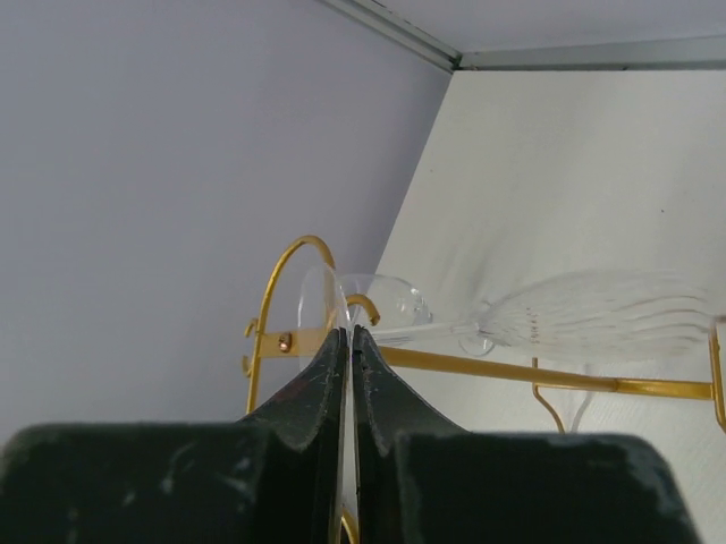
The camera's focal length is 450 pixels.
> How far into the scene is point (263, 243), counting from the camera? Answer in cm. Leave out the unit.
75.7
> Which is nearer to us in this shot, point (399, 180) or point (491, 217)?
point (491, 217)
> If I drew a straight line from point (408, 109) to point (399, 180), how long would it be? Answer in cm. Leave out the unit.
12.4
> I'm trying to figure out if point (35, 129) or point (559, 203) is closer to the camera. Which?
point (559, 203)
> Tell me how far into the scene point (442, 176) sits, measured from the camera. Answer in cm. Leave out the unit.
68.2
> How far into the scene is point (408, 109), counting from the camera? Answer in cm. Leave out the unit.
76.5
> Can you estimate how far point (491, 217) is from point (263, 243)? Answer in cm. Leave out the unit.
38.2
